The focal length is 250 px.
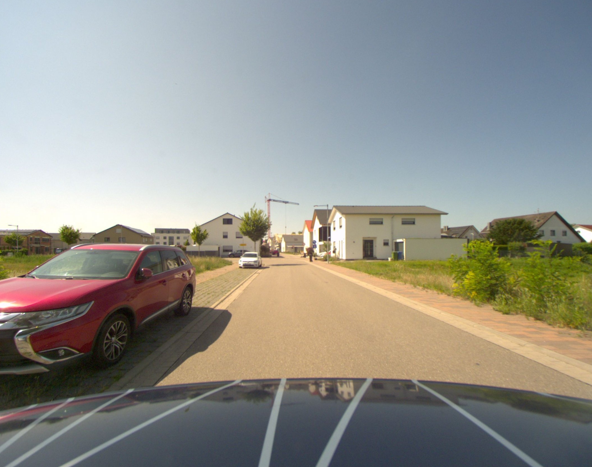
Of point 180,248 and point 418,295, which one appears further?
point 180,248

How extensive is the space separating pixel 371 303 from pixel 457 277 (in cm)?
284

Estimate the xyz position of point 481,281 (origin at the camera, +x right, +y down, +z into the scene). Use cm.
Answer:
(493, 129, 696)

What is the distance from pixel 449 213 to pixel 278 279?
1042 inches

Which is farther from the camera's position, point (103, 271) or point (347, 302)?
point (347, 302)

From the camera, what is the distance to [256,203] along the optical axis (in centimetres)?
2881

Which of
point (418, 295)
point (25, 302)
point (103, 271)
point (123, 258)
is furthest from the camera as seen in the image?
point (418, 295)

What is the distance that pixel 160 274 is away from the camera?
4.73 m

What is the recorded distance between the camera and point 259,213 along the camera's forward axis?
29.0m

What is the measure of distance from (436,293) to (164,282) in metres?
8.77

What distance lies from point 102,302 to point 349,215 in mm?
29845

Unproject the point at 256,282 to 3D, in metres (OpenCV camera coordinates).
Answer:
(-2.15, 2.65, 13.59)

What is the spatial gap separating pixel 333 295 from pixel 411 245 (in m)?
22.6

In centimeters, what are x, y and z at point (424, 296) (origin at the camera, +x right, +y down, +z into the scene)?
(433, 212, 866)

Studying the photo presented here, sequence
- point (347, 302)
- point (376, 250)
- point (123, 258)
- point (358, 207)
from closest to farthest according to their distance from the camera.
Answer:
point (123, 258), point (347, 302), point (376, 250), point (358, 207)

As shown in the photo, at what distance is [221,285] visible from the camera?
473 inches

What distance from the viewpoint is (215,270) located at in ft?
65.0

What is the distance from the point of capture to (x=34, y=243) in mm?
71639

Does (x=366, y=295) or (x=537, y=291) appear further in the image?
(x=366, y=295)

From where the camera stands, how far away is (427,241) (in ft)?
94.4

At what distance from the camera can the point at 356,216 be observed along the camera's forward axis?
31522mm

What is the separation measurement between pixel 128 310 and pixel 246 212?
1017 inches

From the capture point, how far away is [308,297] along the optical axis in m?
8.95
